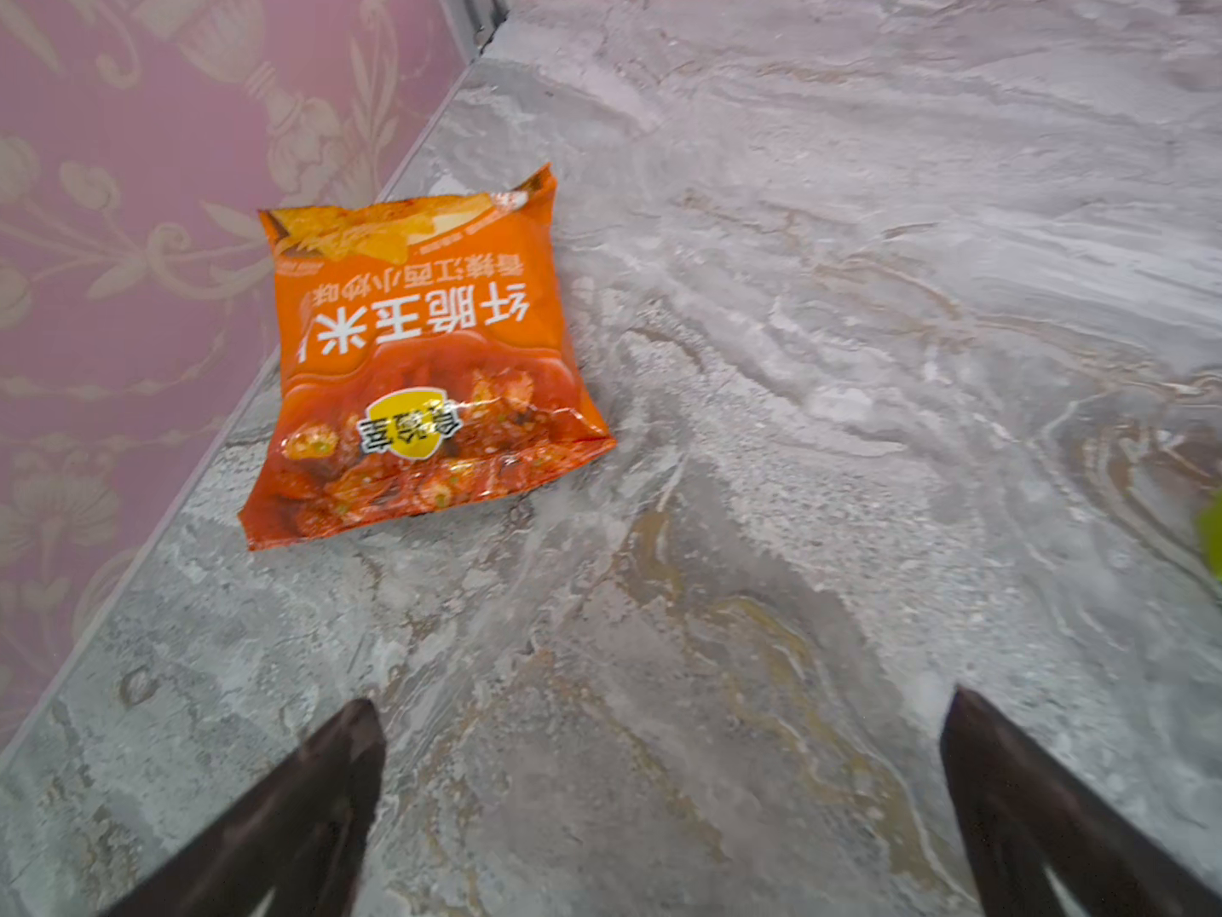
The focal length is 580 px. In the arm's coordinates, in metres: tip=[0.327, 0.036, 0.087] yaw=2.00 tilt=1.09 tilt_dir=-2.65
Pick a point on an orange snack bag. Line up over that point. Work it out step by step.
Orange snack bag: at (440, 411)
Where the gripper would land: (696, 765)
Gap right in the picture: about -0.080 m
Gap up in the picture: about 0.094 m
Picture right, in the arm's axes = (cos(yaw), sin(yaw)) = (cos(2.00), sin(2.00)) = (-0.416, 0.909)
Picture up, in the arm's axes = (-sin(yaw), cos(yaw)) = (-0.909, -0.416)
Move = gap right * picture right + gap up * picture up = -0.080 * (-0.416, 0.909) + 0.094 * (-0.909, -0.416) = (-0.052, -0.112) m
New position = tip + move = (0.327, 0.036) + (-0.052, -0.112) = (0.275, -0.076) m
Length of the move = sqrt((-0.052)^2 + (-0.112)^2) = 0.123 m
Lined up already (within 0.02 m)? 0.123 >= 0.02, so no
